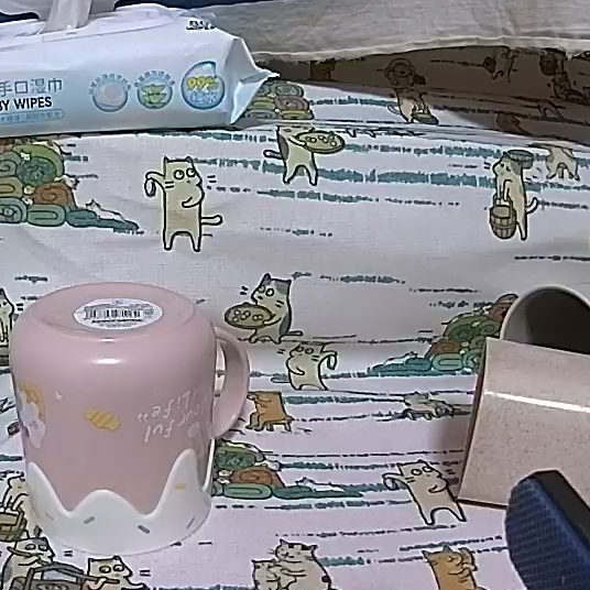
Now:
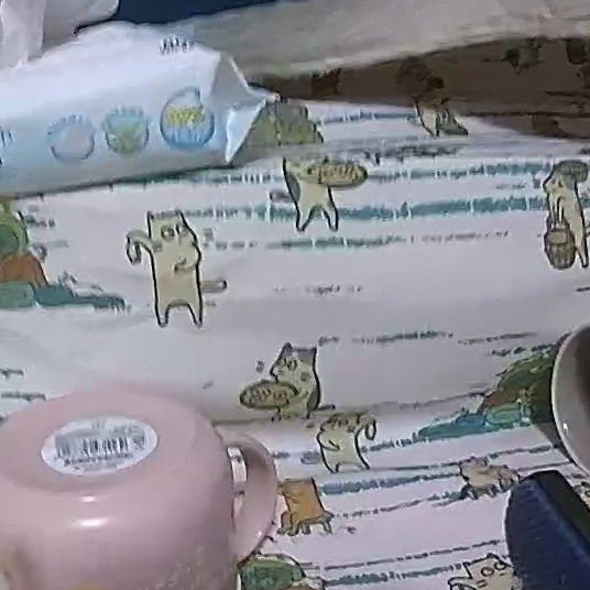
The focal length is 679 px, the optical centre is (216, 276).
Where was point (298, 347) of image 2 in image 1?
[276, 278]
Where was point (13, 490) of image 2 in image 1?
[48, 332]
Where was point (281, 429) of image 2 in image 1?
[256, 349]
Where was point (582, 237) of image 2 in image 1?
[523, 214]
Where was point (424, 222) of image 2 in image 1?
[388, 187]
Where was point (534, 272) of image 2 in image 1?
[479, 238]
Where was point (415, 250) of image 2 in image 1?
[378, 209]
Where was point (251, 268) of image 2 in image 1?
[243, 208]
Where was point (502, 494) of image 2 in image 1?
[436, 421]
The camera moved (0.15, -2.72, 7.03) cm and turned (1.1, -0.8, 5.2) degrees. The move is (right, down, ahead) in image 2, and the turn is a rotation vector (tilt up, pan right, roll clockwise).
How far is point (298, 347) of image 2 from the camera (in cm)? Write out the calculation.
Same point in image 1: (276, 278)
Lens distortion: small
Corrected for the turn = (276, 278) rotated by (-1.1, 0.8, -5.2) degrees = (286, 285)
Parallax in y = 285 − 347 = -62 px
Pixels from centre = 285 − 276 = 9 px
Depth = (focal length × move down − pixels from centre × move ahead) ÷ parallax = (679 × (-2.72) − 9 × 7.03) ÷ (-62) = (-1846.88 − 63.27) ÷ (-62) = -1910.15 ÷ (-62) = 30.8 cm
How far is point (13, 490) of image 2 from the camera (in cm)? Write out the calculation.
Same point in image 1: (48, 332)
Lens distortion: too large to triangulate
Depth ≈ 17.4 cm
